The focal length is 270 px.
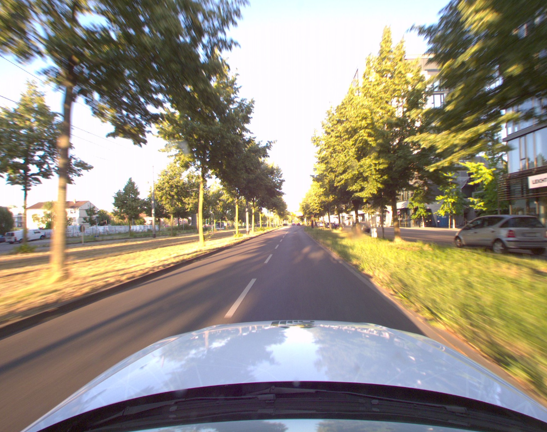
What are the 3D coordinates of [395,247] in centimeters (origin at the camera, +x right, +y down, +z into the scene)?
(636, 161, 1344)

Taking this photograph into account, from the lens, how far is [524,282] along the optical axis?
5.38m

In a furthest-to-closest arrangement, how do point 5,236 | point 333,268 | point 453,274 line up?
point 5,236
point 333,268
point 453,274

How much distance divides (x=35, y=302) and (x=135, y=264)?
4766 mm

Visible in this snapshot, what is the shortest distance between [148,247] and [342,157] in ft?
43.1

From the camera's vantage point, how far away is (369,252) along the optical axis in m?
11.1

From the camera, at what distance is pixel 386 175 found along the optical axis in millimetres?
13821

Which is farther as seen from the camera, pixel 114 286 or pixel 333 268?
pixel 333 268

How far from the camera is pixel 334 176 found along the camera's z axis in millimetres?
15896

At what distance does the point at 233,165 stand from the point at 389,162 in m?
9.27

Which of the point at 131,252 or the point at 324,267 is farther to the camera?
the point at 131,252

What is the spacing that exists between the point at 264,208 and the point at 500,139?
164 ft

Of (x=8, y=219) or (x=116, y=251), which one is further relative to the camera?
(x=8, y=219)

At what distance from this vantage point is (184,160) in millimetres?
14689

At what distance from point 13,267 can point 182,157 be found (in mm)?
8698

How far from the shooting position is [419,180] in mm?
13684

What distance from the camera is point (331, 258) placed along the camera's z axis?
11052 mm

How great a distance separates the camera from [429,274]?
605 centimetres

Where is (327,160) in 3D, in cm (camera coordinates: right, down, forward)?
(316, -316, 1526)

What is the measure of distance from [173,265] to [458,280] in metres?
8.32

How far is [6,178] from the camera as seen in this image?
53.5ft

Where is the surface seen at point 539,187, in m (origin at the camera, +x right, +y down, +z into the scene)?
(20.63, -2.18, 19.37)

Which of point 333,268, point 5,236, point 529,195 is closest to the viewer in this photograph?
point 333,268
